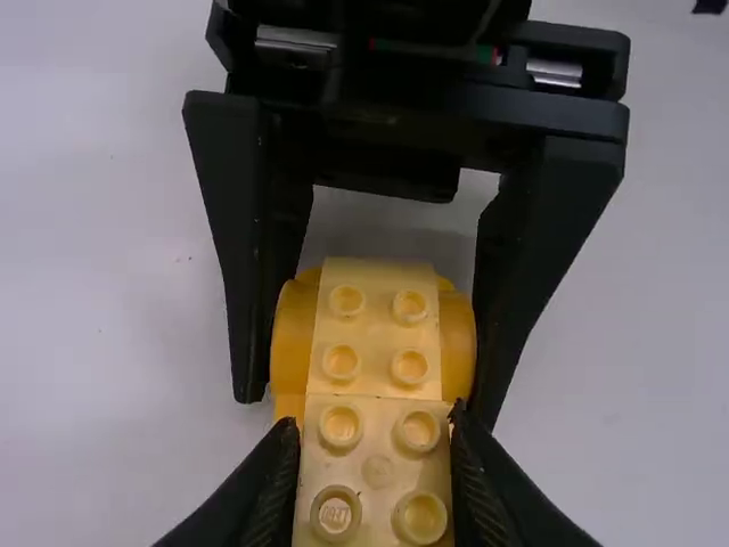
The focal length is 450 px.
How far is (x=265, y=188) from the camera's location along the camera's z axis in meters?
0.107

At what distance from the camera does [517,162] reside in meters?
0.111

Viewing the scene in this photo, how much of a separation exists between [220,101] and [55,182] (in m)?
0.123

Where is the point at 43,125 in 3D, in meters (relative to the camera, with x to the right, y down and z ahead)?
(-0.145, -0.067, 0.194)

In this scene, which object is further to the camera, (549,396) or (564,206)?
(549,396)

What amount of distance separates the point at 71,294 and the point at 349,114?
4.78 inches

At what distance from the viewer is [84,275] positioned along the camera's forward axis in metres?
0.157

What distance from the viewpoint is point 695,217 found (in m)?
0.194

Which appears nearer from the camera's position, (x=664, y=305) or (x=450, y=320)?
(x=450, y=320)

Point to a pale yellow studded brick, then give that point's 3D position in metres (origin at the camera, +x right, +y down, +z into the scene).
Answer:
(376, 462), at (0.000, 0.038, 0.091)

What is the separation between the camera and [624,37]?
0.326ft

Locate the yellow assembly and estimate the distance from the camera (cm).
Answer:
(455, 342), 11.0 cm

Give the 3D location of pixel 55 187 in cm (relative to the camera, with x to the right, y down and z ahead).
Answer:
(-12.8, -3.6, 17.6)

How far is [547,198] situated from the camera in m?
0.096

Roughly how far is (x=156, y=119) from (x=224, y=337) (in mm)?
117

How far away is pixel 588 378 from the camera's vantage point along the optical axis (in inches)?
5.94

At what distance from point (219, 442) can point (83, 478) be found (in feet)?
0.123

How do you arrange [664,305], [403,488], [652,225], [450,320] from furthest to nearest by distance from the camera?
[652,225], [664,305], [450,320], [403,488]

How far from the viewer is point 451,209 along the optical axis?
18.5 centimetres
